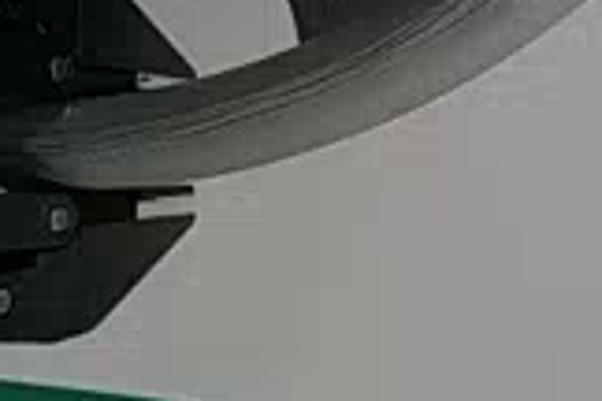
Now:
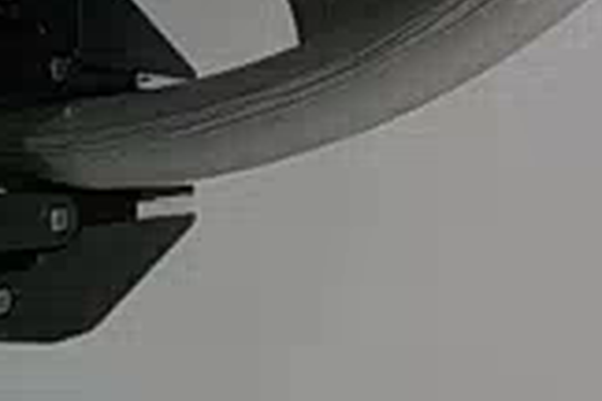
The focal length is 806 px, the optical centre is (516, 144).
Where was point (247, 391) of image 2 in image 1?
[273, 286]
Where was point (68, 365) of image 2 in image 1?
hidden
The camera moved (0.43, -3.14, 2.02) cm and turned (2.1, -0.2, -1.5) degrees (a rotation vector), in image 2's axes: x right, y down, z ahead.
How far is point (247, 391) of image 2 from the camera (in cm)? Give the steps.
Same point in image 1: (273, 286)
Lens distortion: small
With the camera's turn undone = (273, 286) rotated by (-2.1, 0.2, 1.5) degrees = (270, 310)
Disparity in y = 310 - 391 = -81 px
Pixels from centre = 310 - 144 = 166 px
Depth = (focal length * move down - pixels from centre * move ahead) / disparity = (806 * (-3.14) - 166 * 2.02) / (-81) = (-2530.84 - 335.32) / (-81) = -2866.16 / (-81) = 35.4 cm
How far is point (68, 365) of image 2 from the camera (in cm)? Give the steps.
Same point in image 1: hidden, so can't triangulate
Depth by eye ~ 34.7 cm
